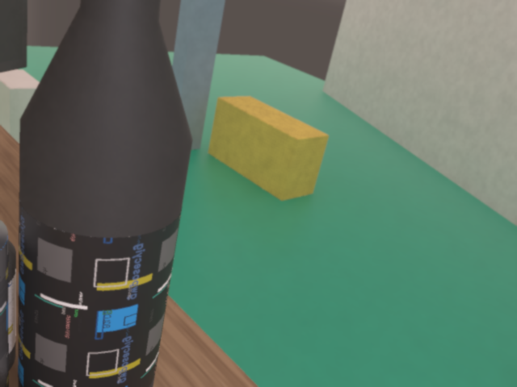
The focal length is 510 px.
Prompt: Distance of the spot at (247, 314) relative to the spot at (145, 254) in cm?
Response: About 156.5 cm

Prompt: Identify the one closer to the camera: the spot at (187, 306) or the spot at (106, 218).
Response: The spot at (106, 218)

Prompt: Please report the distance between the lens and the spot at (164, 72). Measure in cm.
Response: About 21.3 cm

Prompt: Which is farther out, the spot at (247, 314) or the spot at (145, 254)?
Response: The spot at (247, 314)

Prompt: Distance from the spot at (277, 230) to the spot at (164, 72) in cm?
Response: About 213.2 cm

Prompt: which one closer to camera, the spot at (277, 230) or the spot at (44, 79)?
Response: The spot at (44, 79)

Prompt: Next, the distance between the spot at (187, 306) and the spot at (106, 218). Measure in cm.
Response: About 155.9 cm

